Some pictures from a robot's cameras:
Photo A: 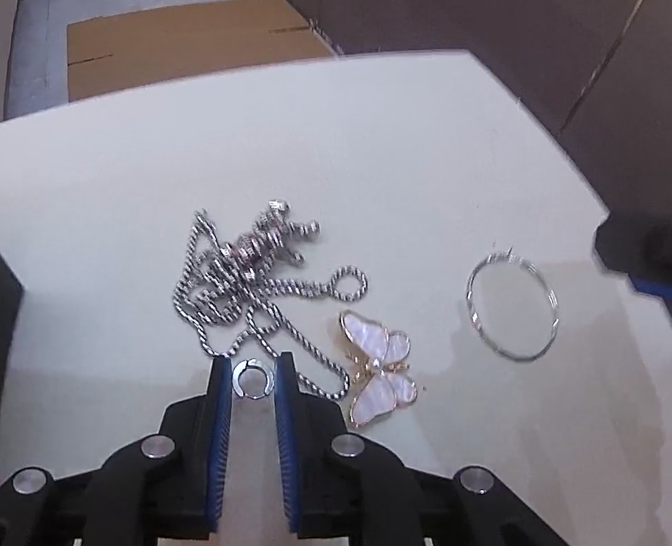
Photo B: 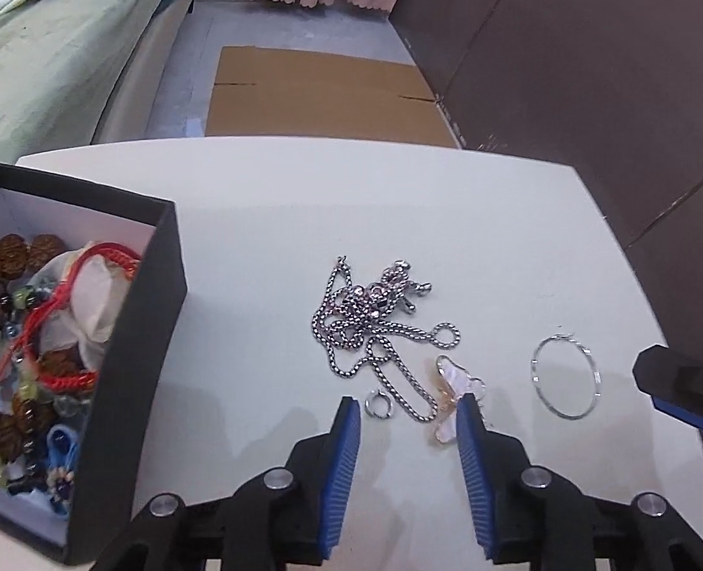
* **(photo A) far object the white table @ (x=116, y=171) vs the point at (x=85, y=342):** white table @ (x=116, y=171)
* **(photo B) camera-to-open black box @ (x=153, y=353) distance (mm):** 132
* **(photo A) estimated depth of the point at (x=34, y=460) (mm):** 103
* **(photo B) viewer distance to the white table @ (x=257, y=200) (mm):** 207
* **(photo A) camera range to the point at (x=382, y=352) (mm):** 155
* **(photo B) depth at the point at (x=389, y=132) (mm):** 1000
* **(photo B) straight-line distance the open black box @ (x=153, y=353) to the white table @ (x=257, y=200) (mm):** 106
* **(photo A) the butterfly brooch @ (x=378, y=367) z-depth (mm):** 152
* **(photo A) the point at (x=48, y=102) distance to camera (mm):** 738
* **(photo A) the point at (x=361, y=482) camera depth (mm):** 69
